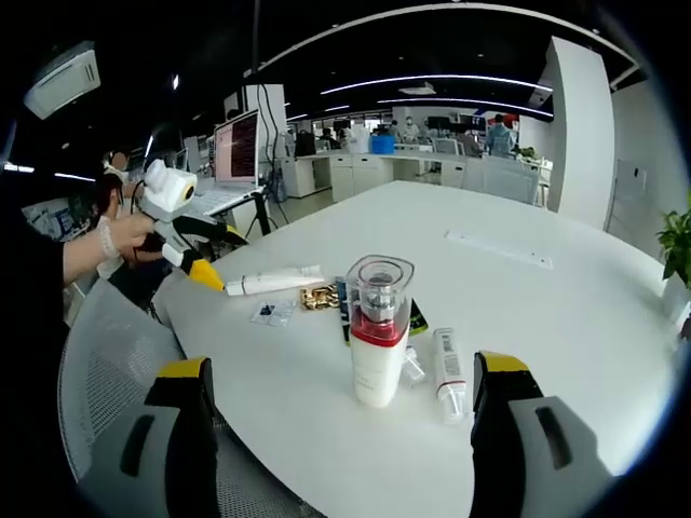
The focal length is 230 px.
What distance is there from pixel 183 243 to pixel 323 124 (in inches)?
216.48

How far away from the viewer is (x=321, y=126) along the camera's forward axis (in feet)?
15.53

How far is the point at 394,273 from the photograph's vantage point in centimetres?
13.6

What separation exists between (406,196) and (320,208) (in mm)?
2370

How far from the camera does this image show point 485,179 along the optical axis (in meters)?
0.99

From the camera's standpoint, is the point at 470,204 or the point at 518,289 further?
the point at 470,204

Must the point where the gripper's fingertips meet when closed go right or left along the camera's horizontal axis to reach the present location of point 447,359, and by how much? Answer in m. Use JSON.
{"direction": "right", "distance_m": 0.102}

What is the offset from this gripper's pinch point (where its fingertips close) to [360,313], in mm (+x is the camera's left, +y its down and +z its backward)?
(0, -19, -19)

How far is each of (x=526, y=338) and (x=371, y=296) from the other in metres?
0.28

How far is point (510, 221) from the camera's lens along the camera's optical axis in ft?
1.94

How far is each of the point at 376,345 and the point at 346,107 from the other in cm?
587.6

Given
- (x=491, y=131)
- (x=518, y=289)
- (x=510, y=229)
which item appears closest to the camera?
(x=518, y=289)

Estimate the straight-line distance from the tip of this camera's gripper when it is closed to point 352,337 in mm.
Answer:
27

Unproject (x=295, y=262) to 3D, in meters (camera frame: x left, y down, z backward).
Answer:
(0.103, 0.010, -0.482)

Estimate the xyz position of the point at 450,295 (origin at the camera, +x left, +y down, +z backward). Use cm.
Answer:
(-17.7, 6.1, -34.3)

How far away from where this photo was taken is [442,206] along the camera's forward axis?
731 millimetres

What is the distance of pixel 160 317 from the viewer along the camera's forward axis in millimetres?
355

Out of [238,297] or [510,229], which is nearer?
[238,297]

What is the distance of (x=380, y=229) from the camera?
23.65 inches

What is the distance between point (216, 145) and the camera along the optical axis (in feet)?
2.26

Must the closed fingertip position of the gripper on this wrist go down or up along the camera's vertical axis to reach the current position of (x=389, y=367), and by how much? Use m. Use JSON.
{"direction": "down", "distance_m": 0.028}

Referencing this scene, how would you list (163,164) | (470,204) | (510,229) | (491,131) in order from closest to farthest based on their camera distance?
(163,164)
(510,229)
(470,204)
(491,131)

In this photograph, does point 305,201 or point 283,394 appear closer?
point 283,394

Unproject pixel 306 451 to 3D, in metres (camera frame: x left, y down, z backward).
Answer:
(0.036, 0.189, -0.160)

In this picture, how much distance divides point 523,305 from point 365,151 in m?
2.85

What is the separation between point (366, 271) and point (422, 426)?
0.582 ft

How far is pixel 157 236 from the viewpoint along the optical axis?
9.13 inches
